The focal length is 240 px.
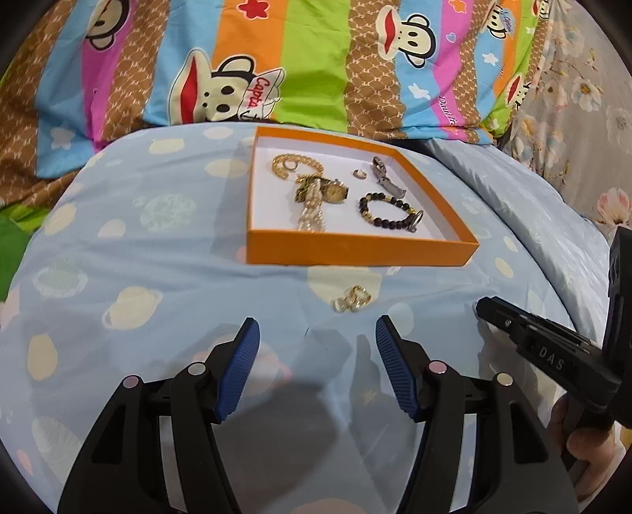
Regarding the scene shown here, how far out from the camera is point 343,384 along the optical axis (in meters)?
0.121

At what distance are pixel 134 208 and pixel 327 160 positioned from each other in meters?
0.235

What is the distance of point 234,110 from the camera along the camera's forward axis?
14.27 inches

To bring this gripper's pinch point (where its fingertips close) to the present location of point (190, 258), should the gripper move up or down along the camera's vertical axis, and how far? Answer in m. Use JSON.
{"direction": "up", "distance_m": 0.034}

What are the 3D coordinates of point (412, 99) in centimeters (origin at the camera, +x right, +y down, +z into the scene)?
(23.0, -37.4, 45.7)

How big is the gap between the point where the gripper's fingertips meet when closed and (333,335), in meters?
0.020

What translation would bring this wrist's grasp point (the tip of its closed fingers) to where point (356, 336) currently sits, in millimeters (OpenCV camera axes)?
(26, 14, 13)

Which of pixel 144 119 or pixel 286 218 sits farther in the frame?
pixel 144 119

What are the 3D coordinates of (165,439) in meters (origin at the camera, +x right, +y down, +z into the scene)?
(-0.074, 0.089, 0.076)

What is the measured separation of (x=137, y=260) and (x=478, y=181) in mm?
524

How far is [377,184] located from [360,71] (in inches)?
13.57

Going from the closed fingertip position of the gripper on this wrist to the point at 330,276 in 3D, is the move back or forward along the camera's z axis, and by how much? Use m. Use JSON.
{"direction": "forward", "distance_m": 0.038}

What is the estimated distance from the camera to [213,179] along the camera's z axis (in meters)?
0.221

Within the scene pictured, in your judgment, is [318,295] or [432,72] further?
[432,72]

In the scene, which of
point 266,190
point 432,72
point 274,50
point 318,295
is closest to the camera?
point 318,295

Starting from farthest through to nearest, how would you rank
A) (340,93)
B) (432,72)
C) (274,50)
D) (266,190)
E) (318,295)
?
(432,72)
(340,93)
(274,50)
(266,190)
(318,295)

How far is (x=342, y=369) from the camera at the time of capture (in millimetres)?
127

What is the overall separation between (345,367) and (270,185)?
0.181 m

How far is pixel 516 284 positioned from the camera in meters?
0.221

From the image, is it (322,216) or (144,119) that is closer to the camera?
(322,216)

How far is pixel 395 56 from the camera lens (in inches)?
16.90

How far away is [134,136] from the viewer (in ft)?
0.891

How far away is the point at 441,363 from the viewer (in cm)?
7.4

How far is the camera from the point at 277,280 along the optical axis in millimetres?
158

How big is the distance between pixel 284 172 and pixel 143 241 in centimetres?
15.9

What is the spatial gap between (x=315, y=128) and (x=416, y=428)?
18.52 inches

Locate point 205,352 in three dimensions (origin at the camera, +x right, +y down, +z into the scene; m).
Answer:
(-0.060, 0.052, 0.115)
